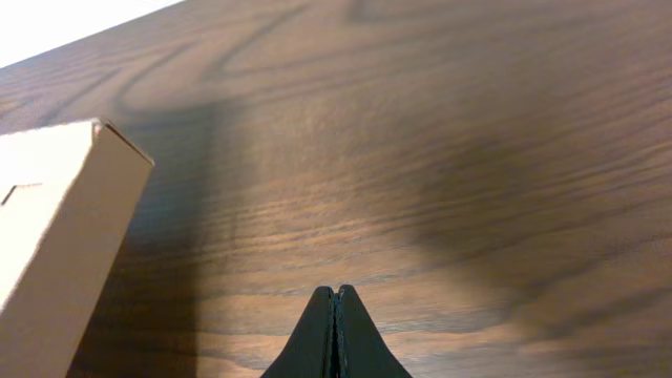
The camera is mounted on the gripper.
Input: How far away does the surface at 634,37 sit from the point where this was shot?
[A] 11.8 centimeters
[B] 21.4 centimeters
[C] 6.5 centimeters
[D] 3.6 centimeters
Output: B
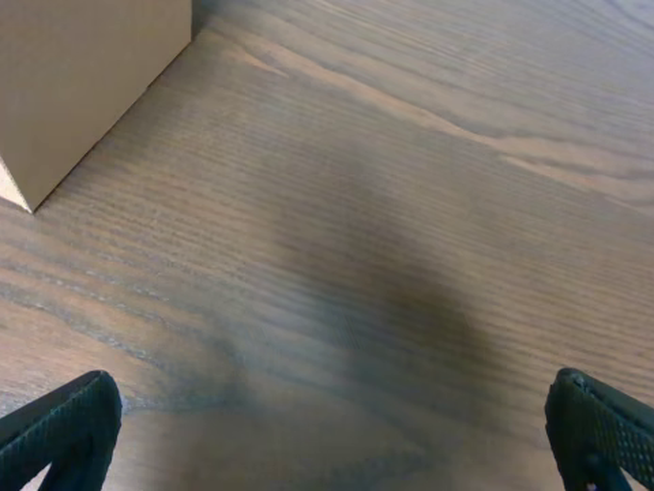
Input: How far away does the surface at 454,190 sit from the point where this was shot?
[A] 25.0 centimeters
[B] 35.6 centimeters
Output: A
